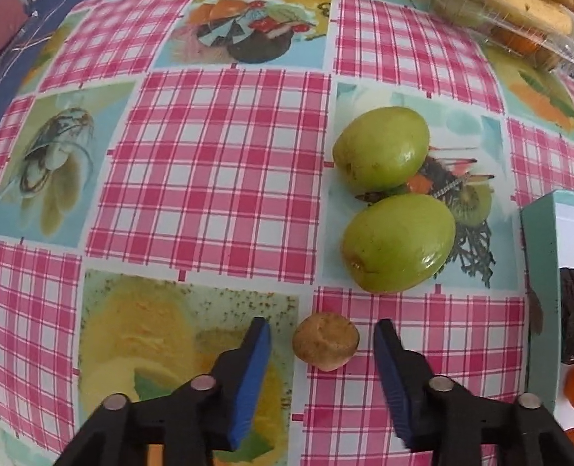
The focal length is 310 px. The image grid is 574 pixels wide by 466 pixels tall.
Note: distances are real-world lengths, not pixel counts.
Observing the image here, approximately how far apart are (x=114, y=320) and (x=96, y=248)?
0.129 ft

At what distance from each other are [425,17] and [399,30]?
56 mm

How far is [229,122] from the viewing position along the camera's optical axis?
0.521ft

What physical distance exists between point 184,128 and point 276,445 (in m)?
0.17

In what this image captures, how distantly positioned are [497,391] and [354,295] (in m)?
0.10

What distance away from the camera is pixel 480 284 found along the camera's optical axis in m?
0.13

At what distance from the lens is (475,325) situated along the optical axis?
12.8 centimetres

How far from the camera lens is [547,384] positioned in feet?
0.31

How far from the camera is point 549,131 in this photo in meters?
0.16

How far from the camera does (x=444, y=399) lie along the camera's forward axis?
0.205 feet

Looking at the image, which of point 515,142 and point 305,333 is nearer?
point 305,333

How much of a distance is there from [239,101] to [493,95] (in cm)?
17.4

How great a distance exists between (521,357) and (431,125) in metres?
0.15

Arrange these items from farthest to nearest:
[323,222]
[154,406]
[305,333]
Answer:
1. [323,222]
2. [305,333]
3. [154,406]

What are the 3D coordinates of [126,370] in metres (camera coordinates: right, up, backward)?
(-0.080, -0.065, -0.123)

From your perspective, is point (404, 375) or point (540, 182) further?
point (540, 182)

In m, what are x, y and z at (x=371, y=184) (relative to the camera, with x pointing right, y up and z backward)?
(0.036, 0.021, -0.126)

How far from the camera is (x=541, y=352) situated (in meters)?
0.11

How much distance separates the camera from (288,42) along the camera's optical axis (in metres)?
0.17

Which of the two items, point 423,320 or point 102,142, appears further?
point 102,142

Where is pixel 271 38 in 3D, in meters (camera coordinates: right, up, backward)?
(-0.014, 0.131, -0.175)

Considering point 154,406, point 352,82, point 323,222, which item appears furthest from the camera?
point 352,82

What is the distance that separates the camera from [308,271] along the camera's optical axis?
137 millimetres
